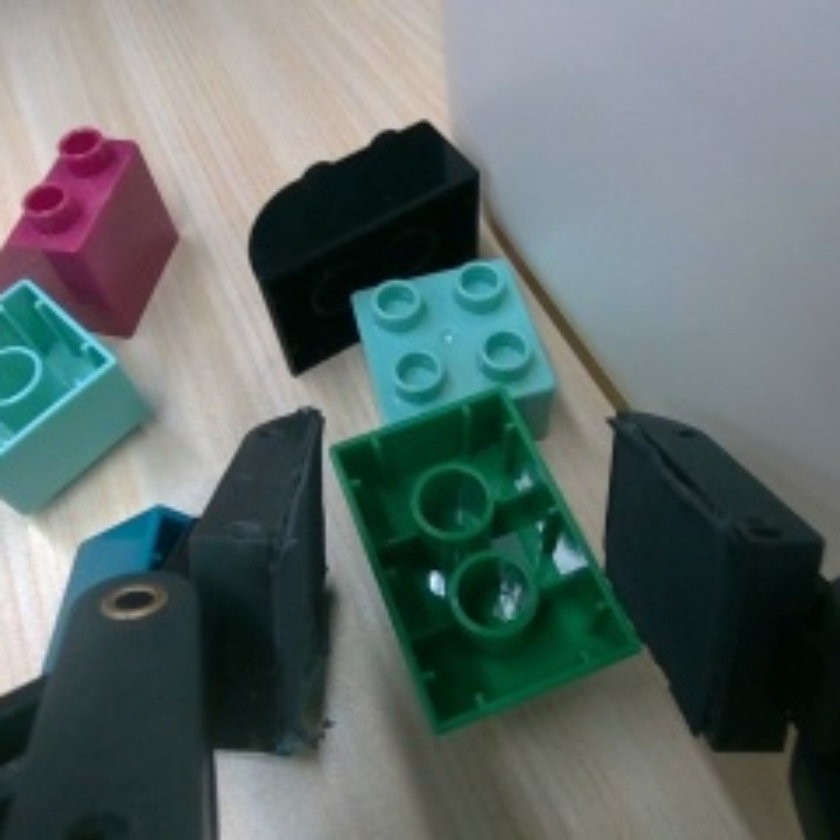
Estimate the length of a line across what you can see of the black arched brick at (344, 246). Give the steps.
Actual size: about 4.7 cm
Edge pixels: (267, 301), (467, 160)
Apparent size = sqrt((467 - 267)^2 + (301 - 160)^2) = 245 px
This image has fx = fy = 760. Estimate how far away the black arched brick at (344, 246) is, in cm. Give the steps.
Distance from the camera = focal length * actual size / apparent size = 760 * 4.7 / 245 = 14.6 cm
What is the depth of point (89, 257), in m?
0.15
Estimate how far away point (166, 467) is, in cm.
15.3
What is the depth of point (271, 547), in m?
0.07
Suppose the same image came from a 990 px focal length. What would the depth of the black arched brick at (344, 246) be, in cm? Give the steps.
Distance from the camera = focal length * actual size / apparent size = 990 * 4.7 / 245 = 19.0 cm
